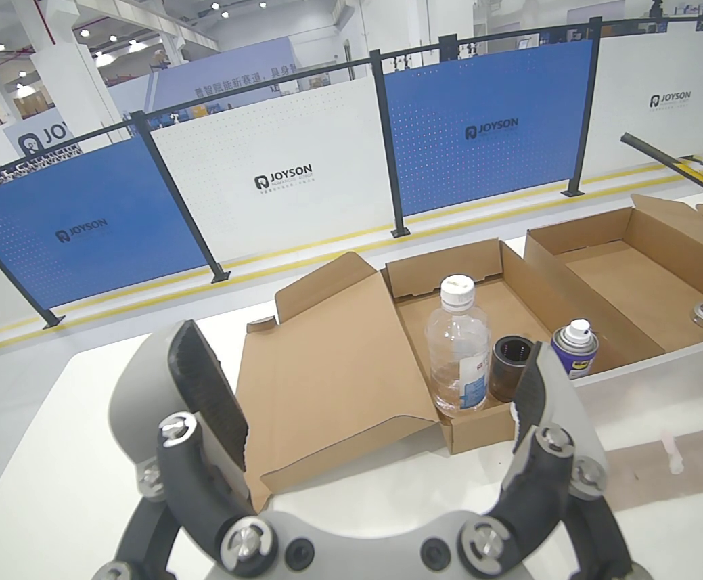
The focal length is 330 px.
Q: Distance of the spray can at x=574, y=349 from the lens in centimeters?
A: 31 cm
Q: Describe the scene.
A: A two-fingered gripper reaches over a white table with open cardboard boxes on it. A clear plastic bottle with a white cap, a dark cylindrical object and a small can are grouped at the nearer box. Behind the table, blue and white barrier panels stand along a floor marked with yellow lines in a large, bright indoor space.
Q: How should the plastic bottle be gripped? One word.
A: Gently
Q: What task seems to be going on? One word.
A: Packing
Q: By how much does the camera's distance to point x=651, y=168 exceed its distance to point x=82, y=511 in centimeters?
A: 221 cm
